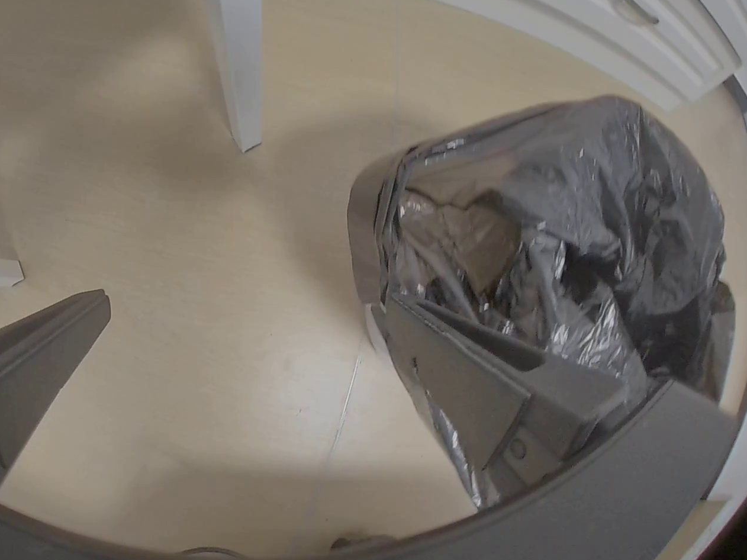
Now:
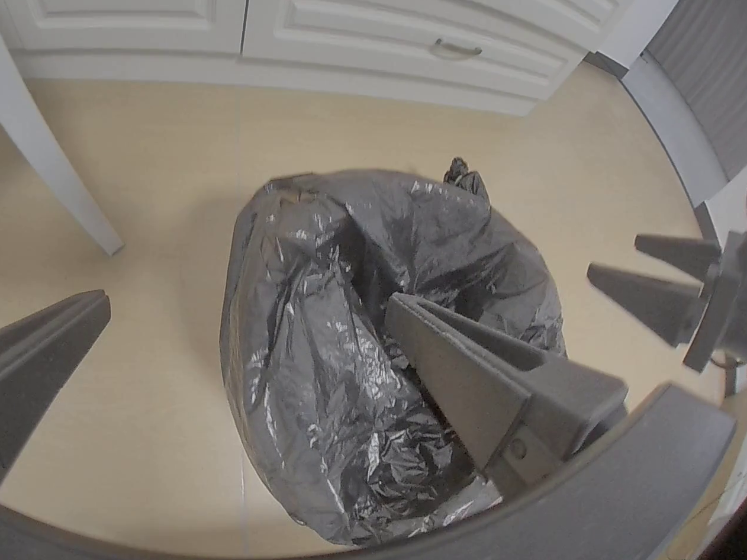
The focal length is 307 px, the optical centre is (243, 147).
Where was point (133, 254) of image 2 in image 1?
[270, 155]
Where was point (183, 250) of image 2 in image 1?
[329, 160]
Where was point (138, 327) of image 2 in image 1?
[264, 239]
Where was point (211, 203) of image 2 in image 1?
[365, 114]
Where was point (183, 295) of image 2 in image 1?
[322, 211]
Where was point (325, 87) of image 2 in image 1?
[493, 13]
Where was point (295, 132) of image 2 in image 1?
[459, 55]
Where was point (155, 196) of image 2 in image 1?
[301, 93]
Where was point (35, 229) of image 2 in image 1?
[155, 111]
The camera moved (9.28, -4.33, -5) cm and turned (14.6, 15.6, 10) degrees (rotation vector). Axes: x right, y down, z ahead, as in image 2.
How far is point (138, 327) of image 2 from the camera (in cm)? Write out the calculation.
Same point in image 1: (264, 239)
Lens distortion: too large to triangulate
Depth ≈ 33.3 cm
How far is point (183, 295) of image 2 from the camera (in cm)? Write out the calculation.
Same point in image 1: (322, 211)
Lens distortion: too large to triangulate
Depth ≈ 36.5 cm
